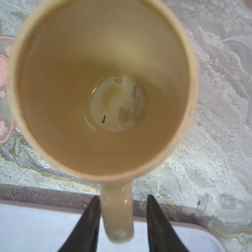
(1) whats the distance gripper tips -> the beige mug at (103, 87)
Use a full sentence.
Solution: Distance from the claw tips to the beige mug at (103, 87) is estimated at 9.6 centimetres.
